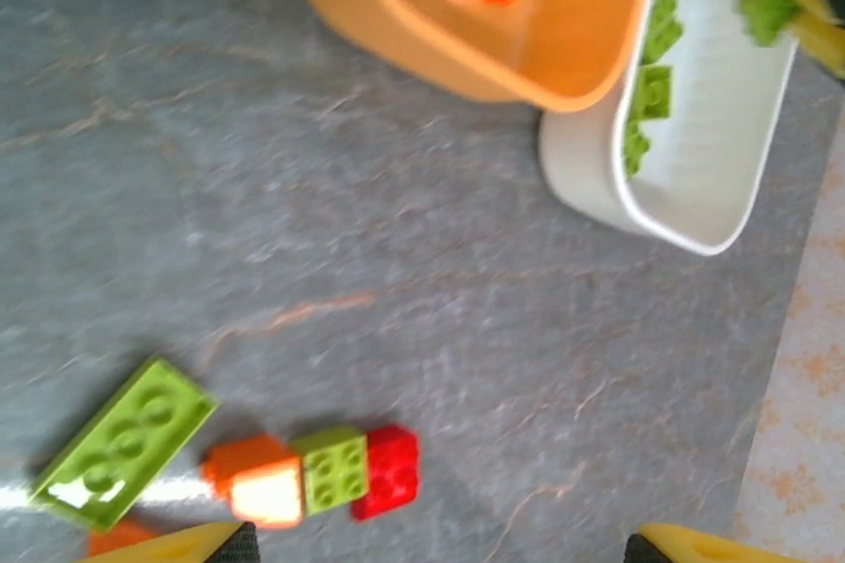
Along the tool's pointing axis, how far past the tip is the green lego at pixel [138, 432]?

11.0 cm from the fingertips.

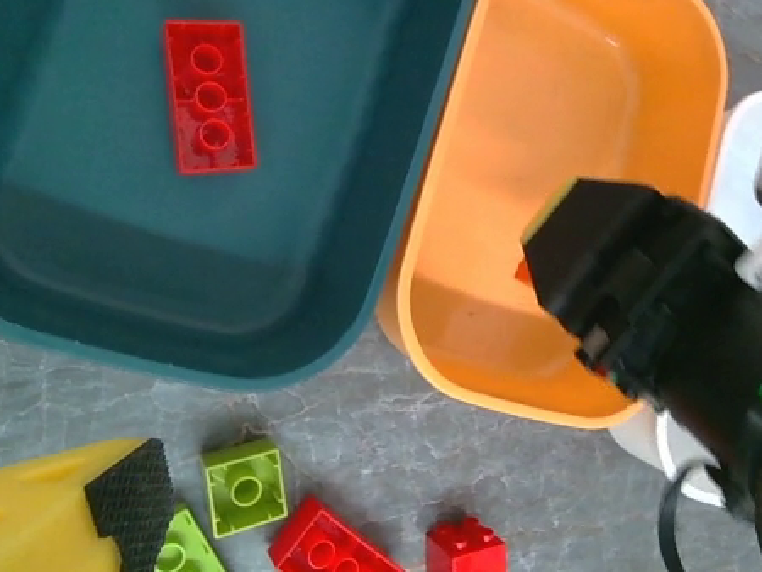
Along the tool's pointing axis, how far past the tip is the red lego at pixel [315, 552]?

14.1 cm from the fingertips.

